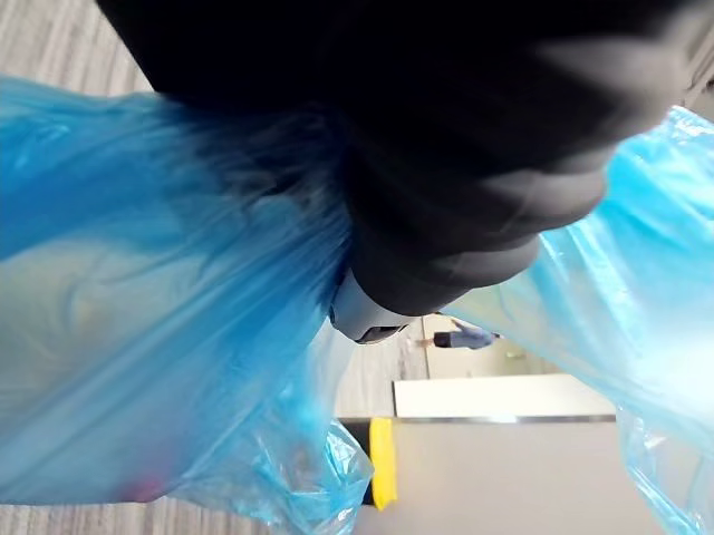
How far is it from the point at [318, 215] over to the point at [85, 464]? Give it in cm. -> The vector from the point at [318, 215] to the point at [85, 464] has a length of 15.3cm.
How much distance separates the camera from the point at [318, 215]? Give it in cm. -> The range from the camera to the point at [318, 215] is 10.8cm.
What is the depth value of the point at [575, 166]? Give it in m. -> Measured from the camera, the point at [575, 166] is 0.053m away.
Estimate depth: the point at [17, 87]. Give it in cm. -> From where the picture was taken, the point at [17, 87] is about 11.1cm away.
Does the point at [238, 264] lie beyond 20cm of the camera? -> no
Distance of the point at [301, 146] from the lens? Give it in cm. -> From the lens, the point at [301, 146] is about 8.8cm away.
